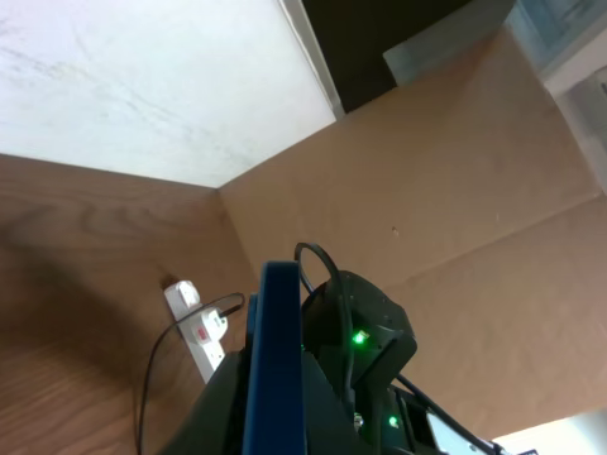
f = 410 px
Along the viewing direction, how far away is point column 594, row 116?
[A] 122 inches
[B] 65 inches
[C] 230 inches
[A] 122 inches
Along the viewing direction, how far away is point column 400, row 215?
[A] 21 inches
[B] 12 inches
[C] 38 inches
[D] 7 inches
[C] 38 inches
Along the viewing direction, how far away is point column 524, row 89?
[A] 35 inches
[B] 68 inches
[A] 35 inches
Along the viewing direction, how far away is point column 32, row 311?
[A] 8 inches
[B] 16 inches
[B] 16 inches
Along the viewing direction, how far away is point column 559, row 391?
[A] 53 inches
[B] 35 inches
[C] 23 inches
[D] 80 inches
[B] 35 inches
